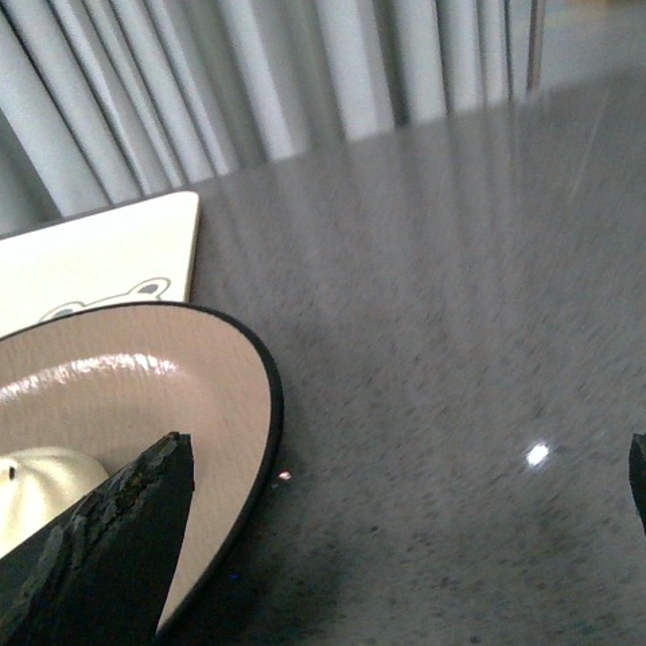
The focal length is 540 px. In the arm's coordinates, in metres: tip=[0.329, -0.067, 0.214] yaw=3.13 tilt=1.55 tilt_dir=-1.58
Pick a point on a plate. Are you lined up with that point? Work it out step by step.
Plate: at (97, 382)
Where the gripper would land, going straight down: below the picture
Gap right in the picture ≈ -0.162 m
Gap up in the picture ≈ 0.148 m
Picture right, in the arm's axes = (cos(yaw), sin(yaw)) = (cos(3.13), sin(3.13)) = (-1.000, 0.012)
Picture up, in the arm's axes = (-sin(yaw), cos(yaw)) = (-0.012, -1.000)
Move = gap right × picture right + gap up × picture up = -0.162 × (-1.000, 0.012) + 0.148 × (-0.012, -1.000) = (0.160, -0.150) m
New position = tip + move = (0.329, -0.067) + (0.160, -0.150) = (0.489, -0.217) m
Length of the move = √(0.160² + (-0.150)²) = 0.219 m
Lined up (within 0.02 m)? 0.219 ≥ 0.02, so no
